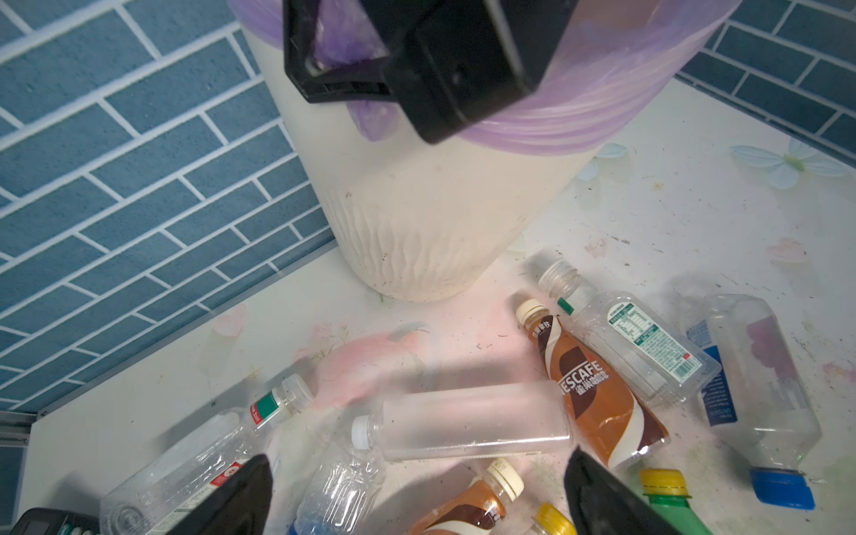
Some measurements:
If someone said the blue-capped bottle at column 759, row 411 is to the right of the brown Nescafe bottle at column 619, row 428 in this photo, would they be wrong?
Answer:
no
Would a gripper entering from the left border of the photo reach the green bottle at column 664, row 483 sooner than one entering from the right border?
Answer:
no
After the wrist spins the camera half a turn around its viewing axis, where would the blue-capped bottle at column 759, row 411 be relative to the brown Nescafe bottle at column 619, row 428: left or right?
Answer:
left
